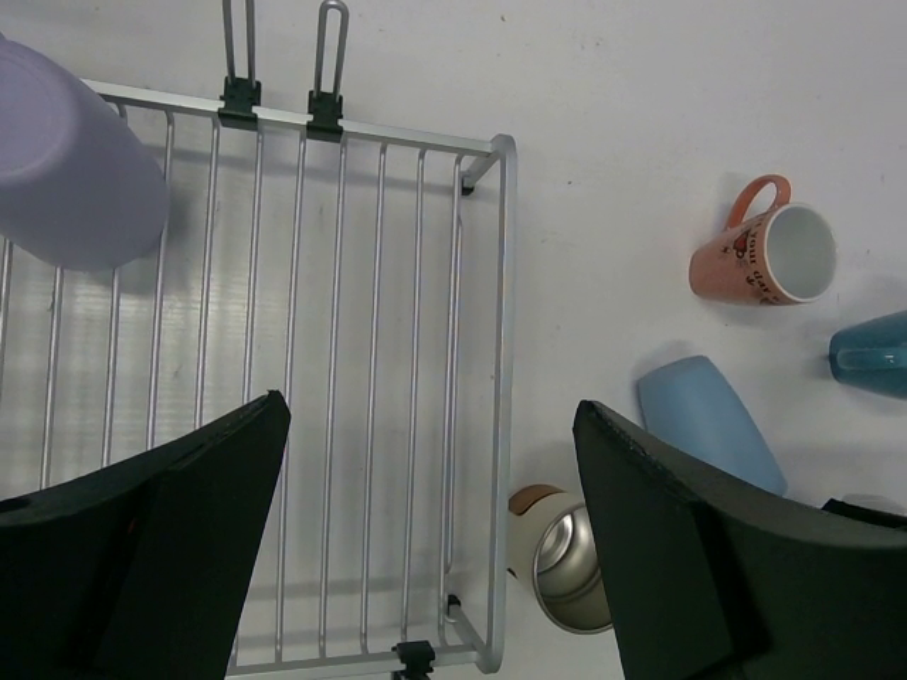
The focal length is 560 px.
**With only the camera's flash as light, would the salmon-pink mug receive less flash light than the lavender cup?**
Yes.

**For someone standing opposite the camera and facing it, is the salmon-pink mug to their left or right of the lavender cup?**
Left.

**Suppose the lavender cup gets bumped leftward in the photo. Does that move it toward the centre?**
No.

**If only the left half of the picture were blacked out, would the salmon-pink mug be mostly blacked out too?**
No.

